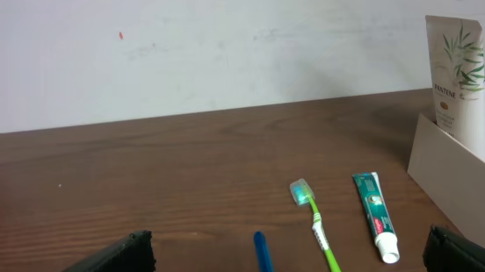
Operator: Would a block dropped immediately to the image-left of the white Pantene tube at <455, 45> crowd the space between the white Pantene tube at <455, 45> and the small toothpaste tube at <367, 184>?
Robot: yes
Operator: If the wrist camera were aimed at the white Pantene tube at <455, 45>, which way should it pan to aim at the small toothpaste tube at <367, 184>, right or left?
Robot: left
